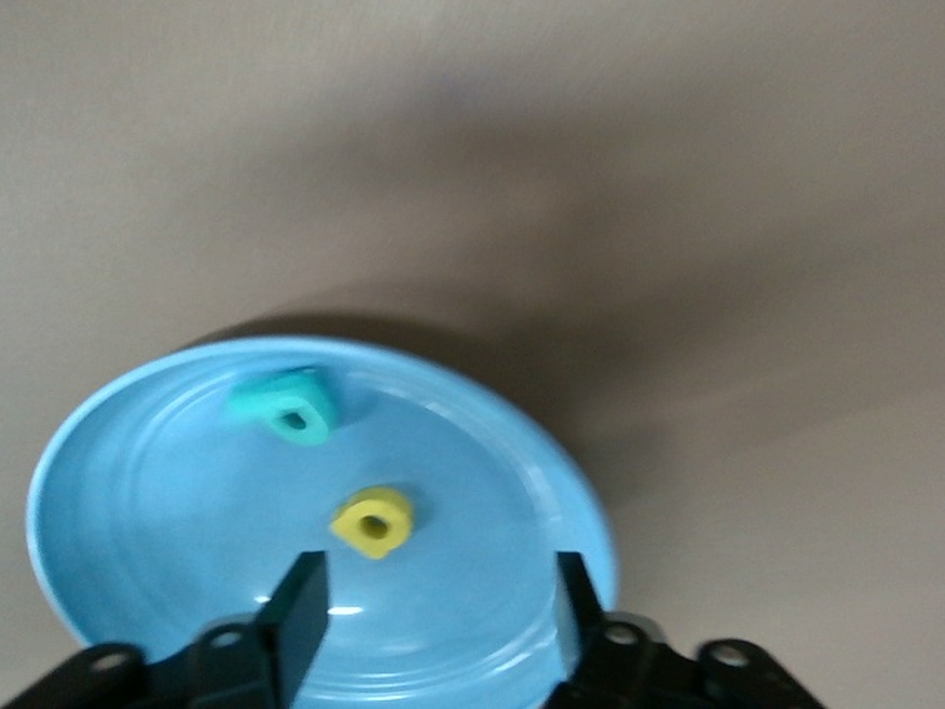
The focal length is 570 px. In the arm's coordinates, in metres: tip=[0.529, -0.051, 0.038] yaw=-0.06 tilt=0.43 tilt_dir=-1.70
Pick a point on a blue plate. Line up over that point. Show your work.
Blue plate: pixel (174, 508)
Where the gripper would land: (449, 490)
Error right in the image: about -0.098 m
Error up in the image: about -0.007 m
Image right, in the arm's axes = (cos(yaw), sin(yaw)) = (cos(-0.06), sin(-0.06)) = (0.998, -0.060)
Image up, in the arm's axes = (-sin(yaw), cos(yaw)) = (0.060, 0.998)
Move = error right * image right + error up * image up = -0.098 * (0.998, -0.060) + (-0.007) * (0.060, 0.998) = (-0.098, -0.001) m
Target = tip + move = (0.529, -0.051) + (-0.098, -0.001) = (0.431, -0.052) m
Length of the move = sqrt((-0.098)^2 + (-0.001)^2) = 0.098 m
Lined up already (within 0.02 m)? 0.098 >= 0.02, so no
